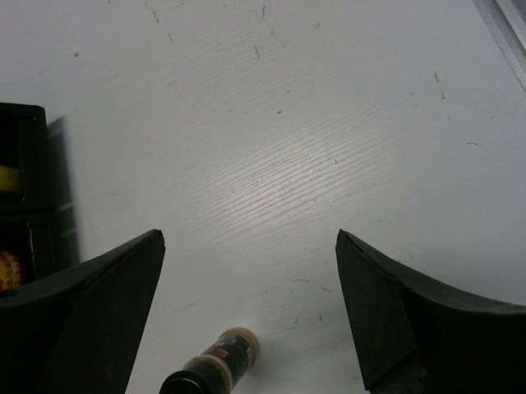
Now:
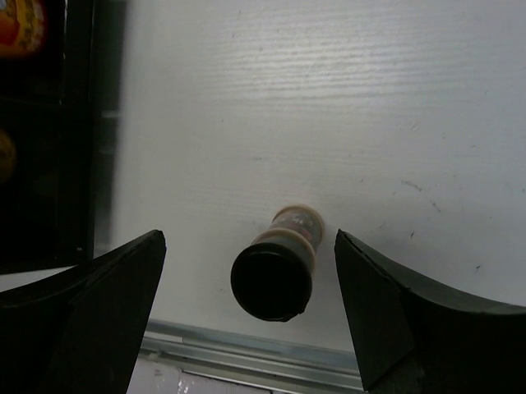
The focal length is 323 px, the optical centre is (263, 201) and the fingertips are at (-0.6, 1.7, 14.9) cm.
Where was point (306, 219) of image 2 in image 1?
[229, 340]
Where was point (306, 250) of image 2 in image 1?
[218, 376]
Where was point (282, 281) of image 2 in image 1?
out of view
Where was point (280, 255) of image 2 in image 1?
[194, 382]
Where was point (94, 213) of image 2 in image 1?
out of view
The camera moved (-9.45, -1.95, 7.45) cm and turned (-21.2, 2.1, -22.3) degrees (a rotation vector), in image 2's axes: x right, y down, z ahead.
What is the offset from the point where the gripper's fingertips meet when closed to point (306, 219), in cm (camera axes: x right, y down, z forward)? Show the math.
Match in image 1: (229, 340)
Lens distortion: small
Without the rotation = (229, 340) rotated by (21.2, -2.1, 22.3) degrees = (195, 193)
Disparity in x = 195 − 306 = -111 px
Pixels from centre = 195 − 263 = -68 px
Depth = (focal length × move right − pixels from centre × move ahead) ÷ disparity = (323 × (-9.45) − (-68) × 7.45) ÷ (-111) = (-3052.35 − (-506.6)) ÷ (-111) = -2545.75 ÷ (-111) = 22.9 cm
Right of the camera = (x − centre x) × depth ÷ focal length = (306 − 263) × 22.9 ÷ 323 = 3.0 cm
Down from the camera = (y − centre y) × depth ÷ focal length = (219 − 201) × 22.9 ÷ 323 = 1.3 cm
From the fingertips = (right, down, depth) − fingertips = (3.0, 1.3, 22.9) − (-0.6, 1.7, 14.9) = (3.6, -0.4, 8.0) cm
Is that point where the fingertips would close? no
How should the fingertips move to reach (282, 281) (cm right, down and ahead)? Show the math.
Match in image 1: out of view, so can't triangulate
Estimated depth ≈ 15.2 cm
Right of the camera = (x − centre x) × depth ÷ focal length = (282 − 263) × 15.2 ÷ 323 = 0.9 cm
Down from the camera = (y − centre y) × depth ÷ focal length = (281 − 201) × 15.2 ÷ 323 = 3.8 cm
From the fingertips = (right, down, depth) − fingertips = (0.9, 3.8, 15.2) − (-0.6, 1.7, 14.9) = (1.5, 2.1, 0.3) cm
Is that point where the fingertips would close? maybe
